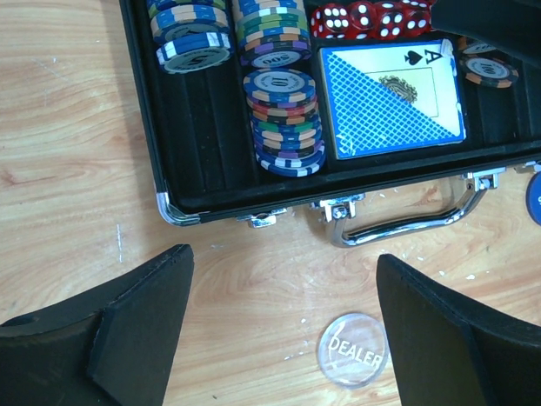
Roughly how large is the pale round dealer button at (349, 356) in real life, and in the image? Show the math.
True size ≈ 5.0 cm
Edges: (336, 384), (370, 317)
Apparent size = √((370 - 336)² + (384 - 317)²) = 75 px
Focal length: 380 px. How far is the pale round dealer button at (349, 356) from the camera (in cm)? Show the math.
Depth = focal length × true size / apparent size = 380 × 5.0 / 75 = 25.3 cm
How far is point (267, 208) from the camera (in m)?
0.199
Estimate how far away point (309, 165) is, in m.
0.203
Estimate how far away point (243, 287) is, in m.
0.235
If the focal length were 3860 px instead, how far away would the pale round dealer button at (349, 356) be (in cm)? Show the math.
Depth = focal length × true size / apparent size = 3860 × 5.0 / 75 = 257.3 cm
